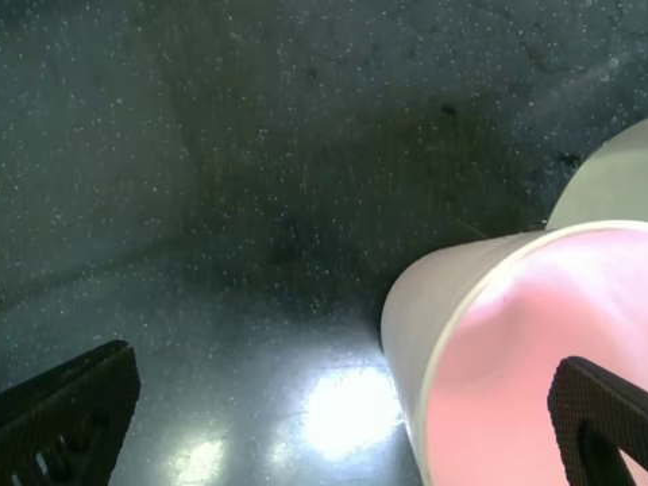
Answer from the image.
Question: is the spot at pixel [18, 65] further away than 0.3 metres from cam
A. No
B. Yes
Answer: A

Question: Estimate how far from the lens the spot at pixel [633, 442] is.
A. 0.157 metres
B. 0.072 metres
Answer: B

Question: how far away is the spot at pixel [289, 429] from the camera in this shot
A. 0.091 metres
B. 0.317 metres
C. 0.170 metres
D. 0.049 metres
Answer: C

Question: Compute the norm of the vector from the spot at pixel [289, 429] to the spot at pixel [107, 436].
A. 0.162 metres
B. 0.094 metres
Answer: B

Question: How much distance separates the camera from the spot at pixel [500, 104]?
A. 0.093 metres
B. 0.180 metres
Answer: B

